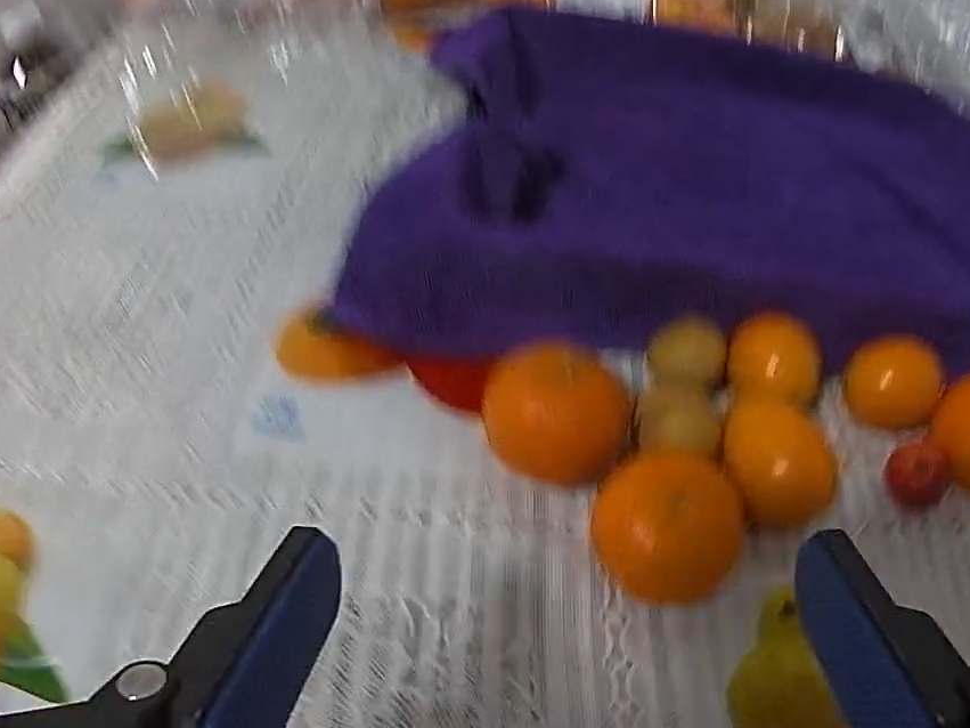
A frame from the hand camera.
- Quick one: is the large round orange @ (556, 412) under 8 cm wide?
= Yes
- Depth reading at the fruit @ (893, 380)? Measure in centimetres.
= 22
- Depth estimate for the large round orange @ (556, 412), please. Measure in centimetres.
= 18
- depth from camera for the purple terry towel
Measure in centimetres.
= 30
